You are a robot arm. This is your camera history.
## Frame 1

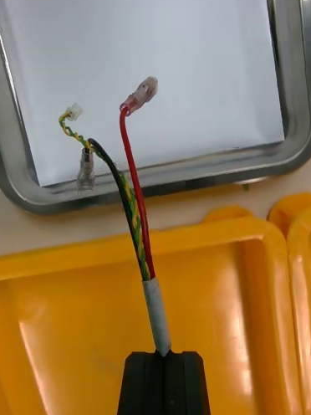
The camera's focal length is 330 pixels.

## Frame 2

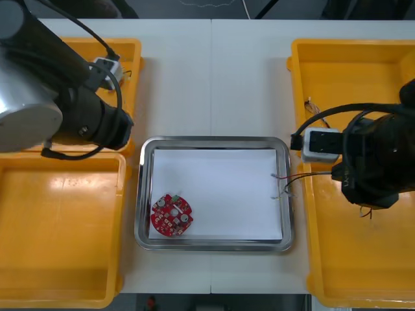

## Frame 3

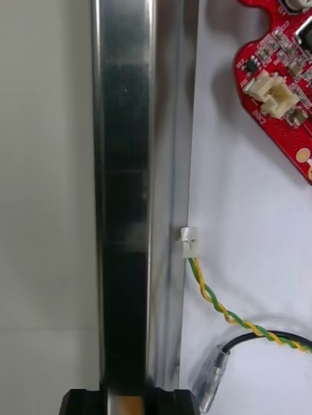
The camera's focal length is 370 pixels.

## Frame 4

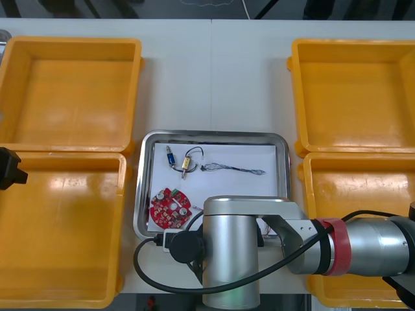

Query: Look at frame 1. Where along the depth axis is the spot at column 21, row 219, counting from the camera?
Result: 304 mm
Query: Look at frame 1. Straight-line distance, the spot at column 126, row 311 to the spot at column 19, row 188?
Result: 150 mm
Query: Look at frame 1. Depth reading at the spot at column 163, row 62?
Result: 263 mm
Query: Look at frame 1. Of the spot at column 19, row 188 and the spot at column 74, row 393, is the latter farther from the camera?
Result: yes
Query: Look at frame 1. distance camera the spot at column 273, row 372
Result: 273 mm
